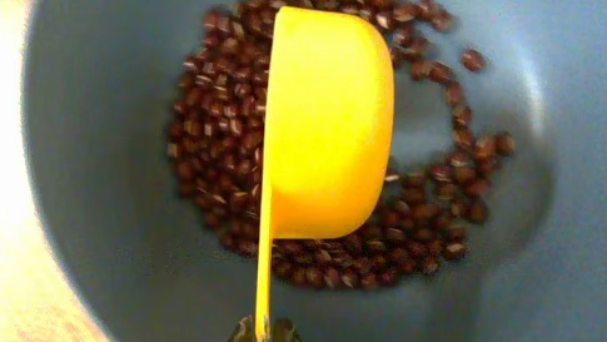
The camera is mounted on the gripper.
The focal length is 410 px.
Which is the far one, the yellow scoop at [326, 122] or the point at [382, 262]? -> That's the point at [382, 262].
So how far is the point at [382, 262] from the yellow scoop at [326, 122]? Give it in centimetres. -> About 7.9 cm, straight-line.
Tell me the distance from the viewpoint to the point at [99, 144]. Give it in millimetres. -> Estimated at 148 mm.
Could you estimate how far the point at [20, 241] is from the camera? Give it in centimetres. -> Roughly 20.8 cm from the viewpoint.
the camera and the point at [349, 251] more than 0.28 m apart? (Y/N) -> N
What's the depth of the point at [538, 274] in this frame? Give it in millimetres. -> The point at [538, 274] sits about 135 mm away.
